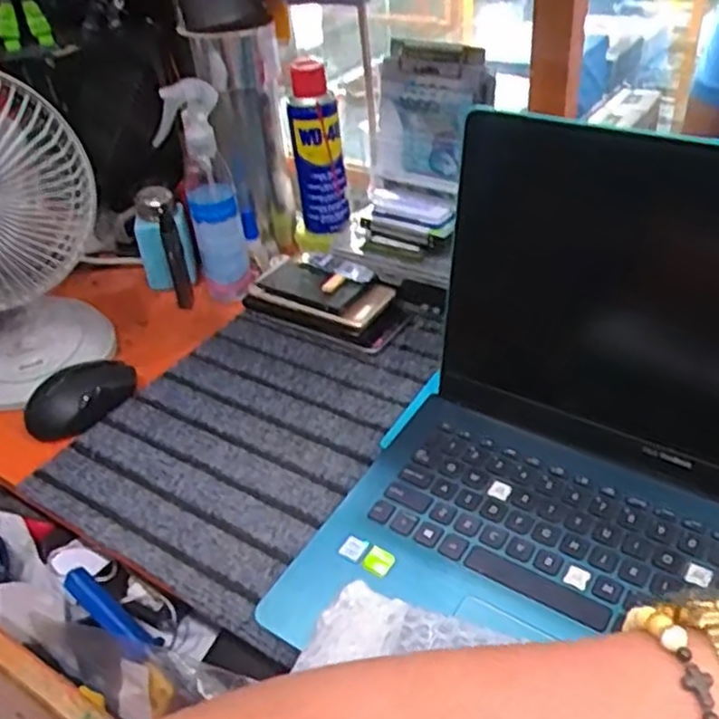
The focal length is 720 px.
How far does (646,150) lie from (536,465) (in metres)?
0.254

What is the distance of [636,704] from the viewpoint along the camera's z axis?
0.871 ft

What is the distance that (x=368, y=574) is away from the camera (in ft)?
1.514

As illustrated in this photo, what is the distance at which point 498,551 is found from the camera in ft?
1.531

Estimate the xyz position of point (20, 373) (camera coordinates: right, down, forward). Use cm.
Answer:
(-31.9, 1.3, 67.8)

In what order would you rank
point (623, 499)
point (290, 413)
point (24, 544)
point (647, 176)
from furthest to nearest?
point (24, 544), point (290, 413), point (647, 176), point (623, 499)

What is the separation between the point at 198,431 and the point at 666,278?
16.21 inches

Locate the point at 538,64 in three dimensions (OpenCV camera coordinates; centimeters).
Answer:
(15.8, -26.1, 63.7)

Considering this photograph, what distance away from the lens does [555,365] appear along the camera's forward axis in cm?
62.2

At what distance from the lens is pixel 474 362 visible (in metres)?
0.592

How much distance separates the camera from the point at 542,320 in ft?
1.975

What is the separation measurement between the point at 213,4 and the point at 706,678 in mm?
650

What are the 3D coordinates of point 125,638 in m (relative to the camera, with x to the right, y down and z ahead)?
(-0.191, 0.228, 0.588)

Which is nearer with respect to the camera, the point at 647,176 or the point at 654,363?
the point at 647,176

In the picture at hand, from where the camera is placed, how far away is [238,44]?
697 mm

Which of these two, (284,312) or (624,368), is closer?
(624,368)

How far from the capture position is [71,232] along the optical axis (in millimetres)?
652

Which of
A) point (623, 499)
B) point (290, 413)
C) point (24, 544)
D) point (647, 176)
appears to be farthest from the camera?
point (24, 544)

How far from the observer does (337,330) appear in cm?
68.9

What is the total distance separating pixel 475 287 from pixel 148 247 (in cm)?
37.2

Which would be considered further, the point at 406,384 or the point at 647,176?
the point at 406,384

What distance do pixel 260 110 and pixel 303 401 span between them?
321 mm

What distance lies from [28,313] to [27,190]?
0.476 ft
